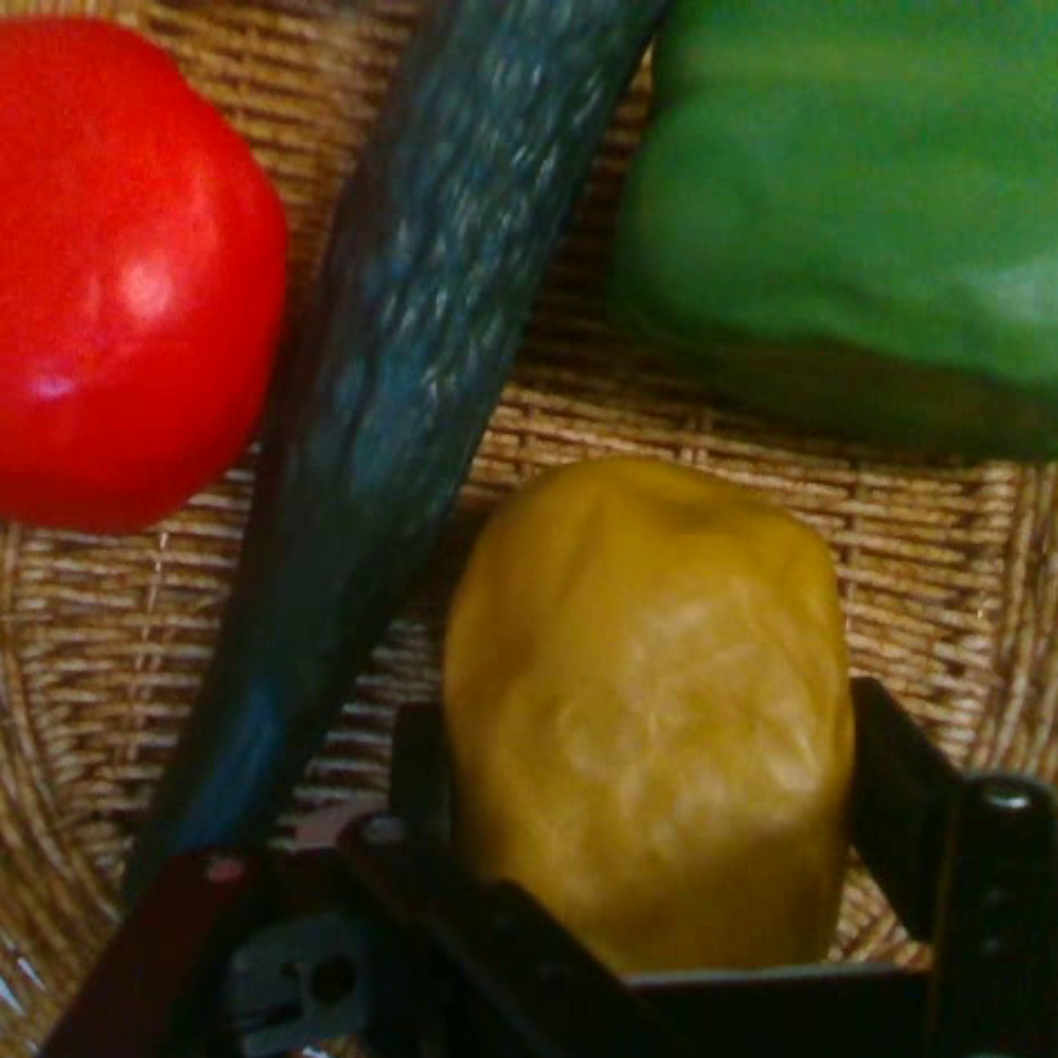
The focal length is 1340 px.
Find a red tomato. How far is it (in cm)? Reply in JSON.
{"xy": [50, 270], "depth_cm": 18.7}
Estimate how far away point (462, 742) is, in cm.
16.8
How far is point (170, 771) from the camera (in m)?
0.21
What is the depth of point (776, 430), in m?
0.23
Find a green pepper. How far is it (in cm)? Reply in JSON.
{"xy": [880, 206], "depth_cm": 17.1}
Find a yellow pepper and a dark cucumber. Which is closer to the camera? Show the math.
Yellow pepper: pixel (653, 698), depth: about 15.7 cm
Dark cucumber: pixel (386, 404), depth: about 18.9 cm
Comparison: 15.7 < 18.9
Closer to the camera: yellow pepper
